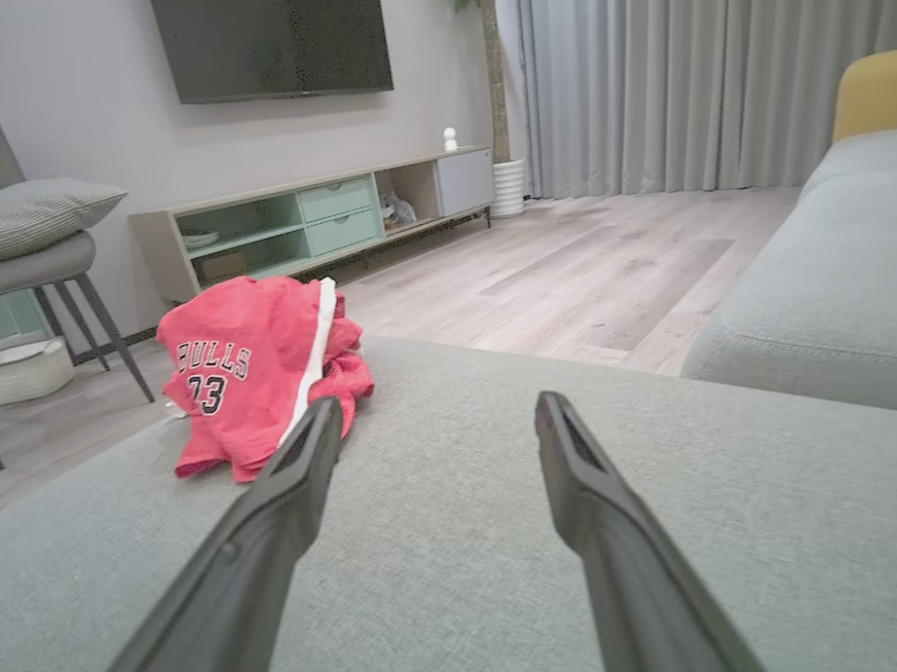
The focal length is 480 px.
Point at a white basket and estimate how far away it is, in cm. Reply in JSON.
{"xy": [18, 368], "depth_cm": 157.9}
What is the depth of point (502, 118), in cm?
312.5
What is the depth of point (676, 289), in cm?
159.2
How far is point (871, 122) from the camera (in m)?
2.05
